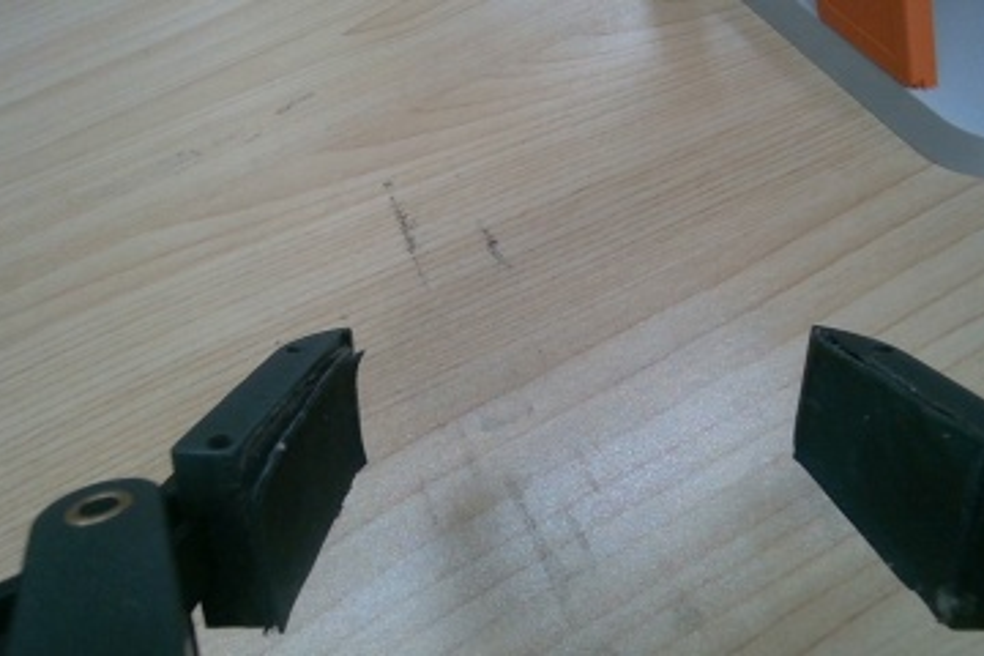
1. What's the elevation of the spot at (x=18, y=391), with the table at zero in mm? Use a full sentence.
Relative to the table, the height of the spot at (x=18, y=391) is 0 mm.
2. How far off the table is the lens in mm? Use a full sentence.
The lens's height over the table is 134 mm.
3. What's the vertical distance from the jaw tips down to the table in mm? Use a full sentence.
The tool tip's height over the table is 30 mm.
